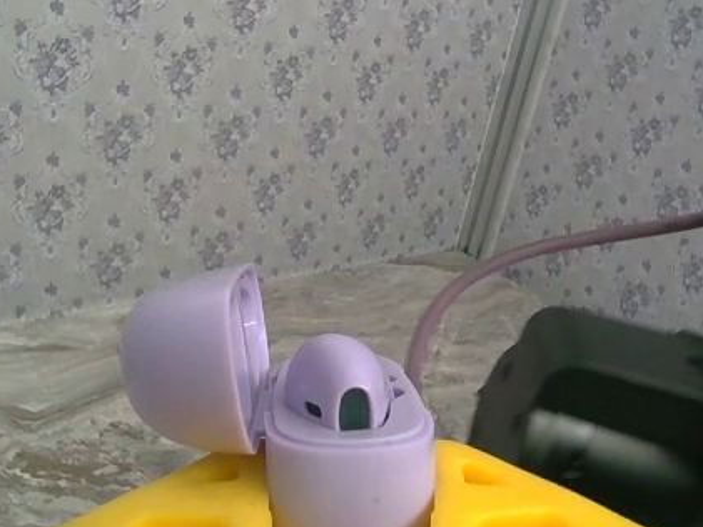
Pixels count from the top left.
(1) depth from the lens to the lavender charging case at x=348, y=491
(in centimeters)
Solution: Approximately 6.8 centimeters
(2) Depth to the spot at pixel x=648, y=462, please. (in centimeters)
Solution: Approximately 18.4 centimeters
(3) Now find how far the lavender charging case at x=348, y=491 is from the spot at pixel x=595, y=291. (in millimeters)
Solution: Approximately 891 millimeters
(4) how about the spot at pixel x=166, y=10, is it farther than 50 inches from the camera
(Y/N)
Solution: N
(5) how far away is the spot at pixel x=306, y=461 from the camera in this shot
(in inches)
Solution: Approximately 2.7 inches
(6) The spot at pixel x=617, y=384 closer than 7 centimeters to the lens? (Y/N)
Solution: N
